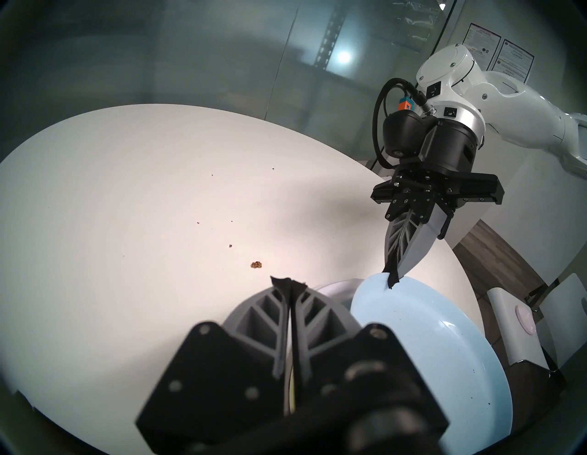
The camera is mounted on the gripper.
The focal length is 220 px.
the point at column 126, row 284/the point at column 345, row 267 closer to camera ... The point at column 126, row 284.
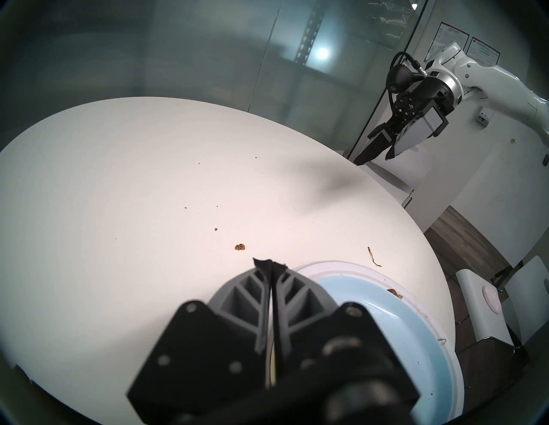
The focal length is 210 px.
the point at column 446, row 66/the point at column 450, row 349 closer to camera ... The point at column 450, row 349.
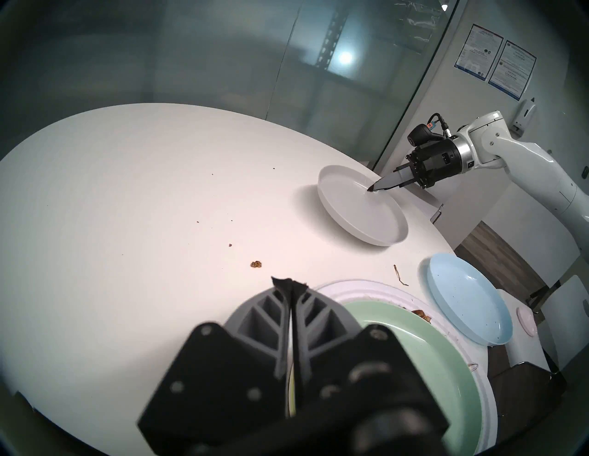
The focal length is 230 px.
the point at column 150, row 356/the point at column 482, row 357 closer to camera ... The point at column 150, row 356.
